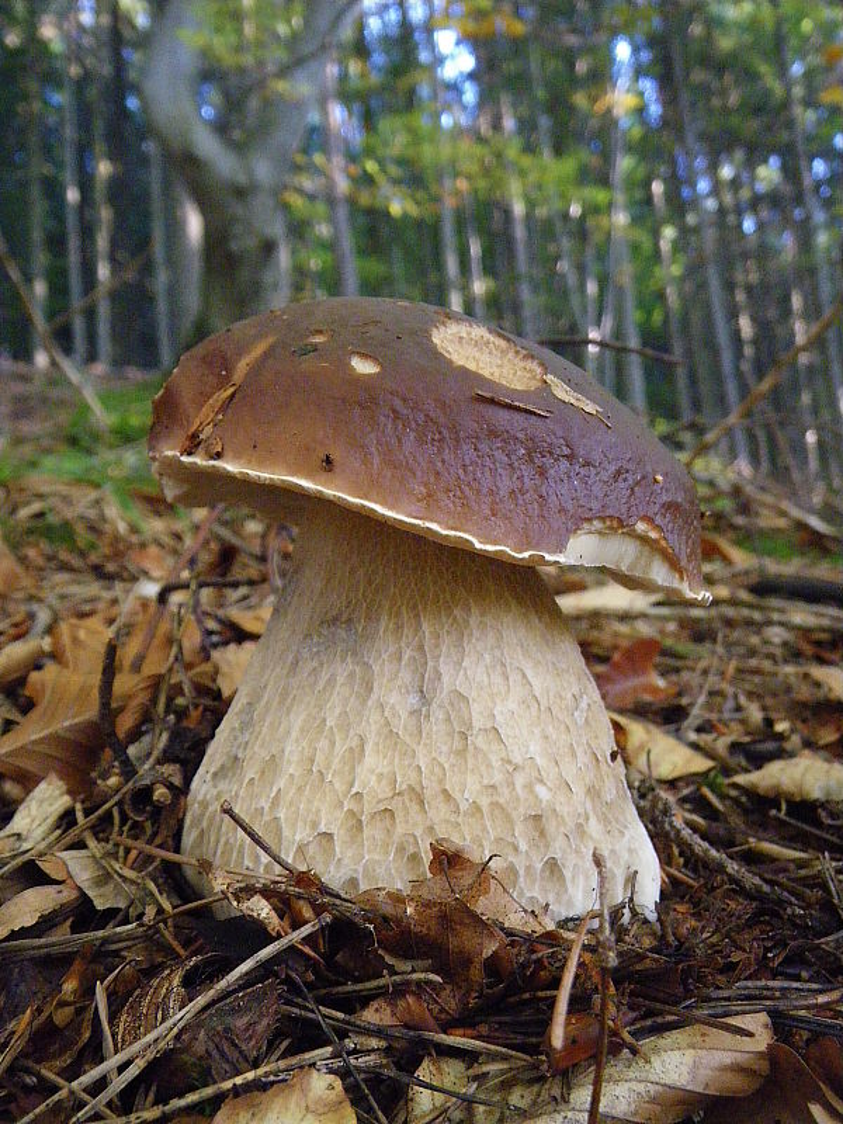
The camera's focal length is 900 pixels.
the mushroom at <423, 593> width (m)	0.105
bigger object the mushroom at <423, 593> | the brown mushroom cap at <427, 437>	mushroom
width across the mushroom stem at <419, 728> (m)	0.110
est. distance the mushroom at <423, 593> to the brown mushroom cap at <427, 437> (m)	0.053
